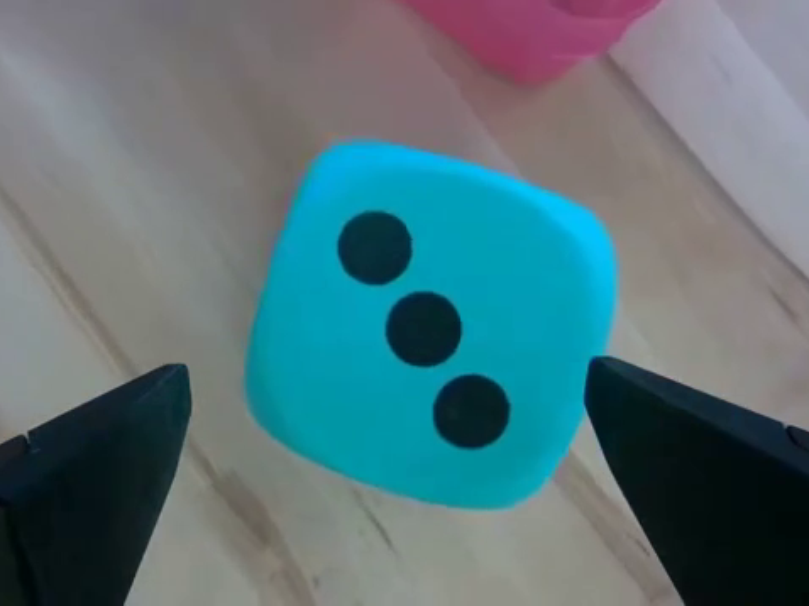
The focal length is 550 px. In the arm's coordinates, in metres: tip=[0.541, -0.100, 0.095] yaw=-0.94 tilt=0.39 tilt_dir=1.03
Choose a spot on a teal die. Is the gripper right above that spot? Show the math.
Teal die: pixel (427, 395)
Where the gripper would land: (405, 378)
Offset right in the picture ≈ 0.006 m
Offset up in the picture ≈ -0.004 m
Picture right, in the arm's axes = (cos(yaw), sin(yaw)) = (cos(-0.94), sin(-0.94)) = (0.590, -0.808)
Picture up, in the arm's axes = (-sin(yaw), cos(yaw)) = (0.808, 0.590)
Move = offset right × picture right + offset up × picture up = 0.006 × (0.590, -0.808) + (-0.004) × (0.808, 0.590) = (0.000, -0.007) m
New position = tip + move = (0.541, -0.100) + (0.000, -0.007) = (0.541, -0.107) m
Distance to move = √(0.000² + (-0.007)²) = 0.007 m
Lined up (within 0.02 m)? 0.007 < 0.02, so yes
